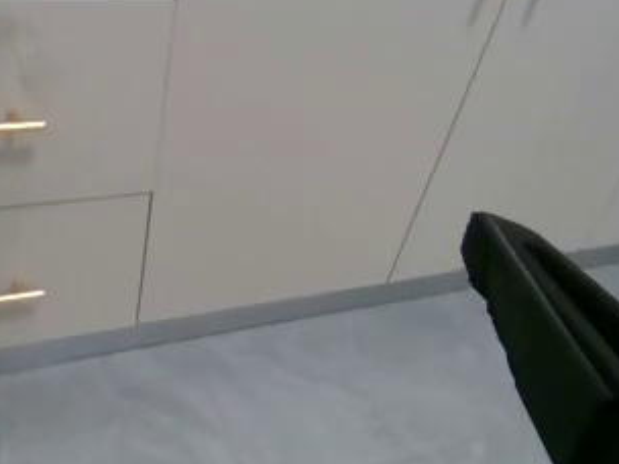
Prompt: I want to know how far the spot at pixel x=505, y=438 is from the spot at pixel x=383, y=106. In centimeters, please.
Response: 52.2 centimeters.

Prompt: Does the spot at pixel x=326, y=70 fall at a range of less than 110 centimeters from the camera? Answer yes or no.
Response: Yes.

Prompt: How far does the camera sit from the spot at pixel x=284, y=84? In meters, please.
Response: 0.728 meters.

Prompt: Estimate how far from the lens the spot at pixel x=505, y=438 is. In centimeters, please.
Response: 102.3 centimeters.

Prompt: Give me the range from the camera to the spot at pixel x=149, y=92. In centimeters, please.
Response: 64.6 centimeters.

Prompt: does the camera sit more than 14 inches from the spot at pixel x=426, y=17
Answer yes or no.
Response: Yes.

